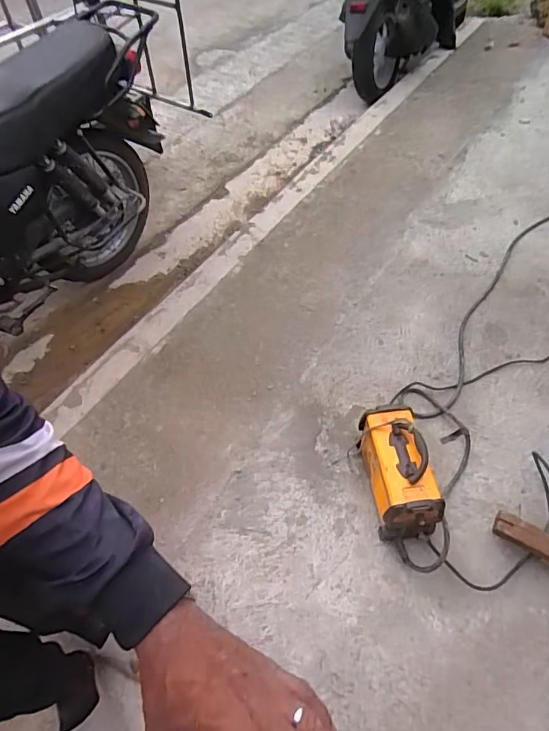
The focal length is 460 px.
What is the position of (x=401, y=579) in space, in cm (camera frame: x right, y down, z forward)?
(30.3, 51.2, 110.2)

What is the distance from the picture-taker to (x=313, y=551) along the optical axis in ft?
3.805

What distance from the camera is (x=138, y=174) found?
1926 mm

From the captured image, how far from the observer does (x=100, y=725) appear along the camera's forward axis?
0.956 metres

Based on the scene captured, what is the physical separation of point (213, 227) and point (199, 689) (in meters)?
2.197

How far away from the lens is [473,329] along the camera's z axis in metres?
1.559

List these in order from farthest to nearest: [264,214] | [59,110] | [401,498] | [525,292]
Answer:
[264,214] → [525,292] → [59,110] → [401,498]

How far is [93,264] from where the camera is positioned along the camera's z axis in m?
2.050

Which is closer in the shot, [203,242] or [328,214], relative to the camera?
[328,214]

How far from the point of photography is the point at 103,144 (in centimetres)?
180.1

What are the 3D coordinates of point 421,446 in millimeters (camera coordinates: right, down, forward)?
(346, 191, 1083)

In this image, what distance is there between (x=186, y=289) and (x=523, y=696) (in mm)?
1532

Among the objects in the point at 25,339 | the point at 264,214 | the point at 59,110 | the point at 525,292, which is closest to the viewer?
the point at 59,110

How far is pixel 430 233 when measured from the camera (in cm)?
189.1

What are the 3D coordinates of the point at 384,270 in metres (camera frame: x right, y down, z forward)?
(0.425, -0.369, 1.782)

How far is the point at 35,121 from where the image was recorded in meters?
1.411

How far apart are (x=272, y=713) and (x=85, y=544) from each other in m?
0.176

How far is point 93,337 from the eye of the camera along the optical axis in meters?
1.841

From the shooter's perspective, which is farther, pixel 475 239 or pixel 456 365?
pixel 475 239

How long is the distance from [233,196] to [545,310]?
1.572 metres

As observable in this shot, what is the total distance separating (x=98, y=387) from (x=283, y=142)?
1.898 meters

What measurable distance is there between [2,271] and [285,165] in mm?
1621
